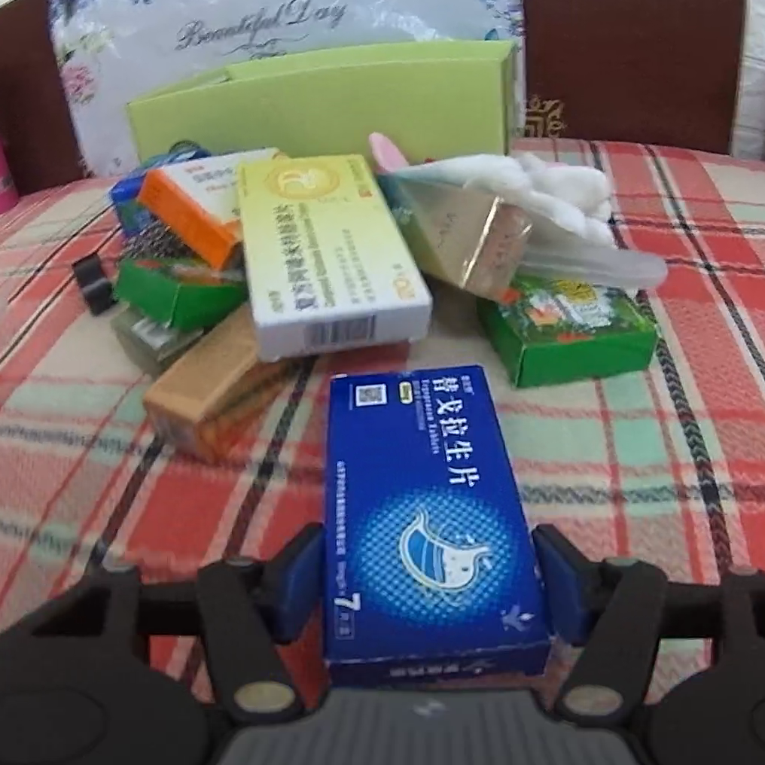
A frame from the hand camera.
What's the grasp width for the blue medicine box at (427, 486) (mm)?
49
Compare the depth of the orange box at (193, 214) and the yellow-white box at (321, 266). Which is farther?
orange box
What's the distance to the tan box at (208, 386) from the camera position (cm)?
19.1
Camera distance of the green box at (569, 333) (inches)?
8.4
